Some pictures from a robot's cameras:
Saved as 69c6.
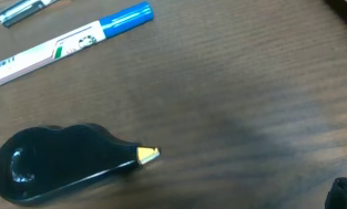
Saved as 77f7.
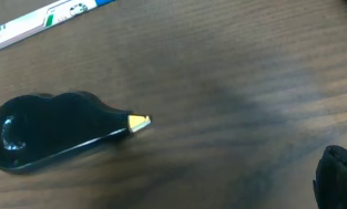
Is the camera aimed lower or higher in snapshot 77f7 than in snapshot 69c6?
lower
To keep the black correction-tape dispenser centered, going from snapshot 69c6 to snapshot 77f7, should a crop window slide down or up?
up
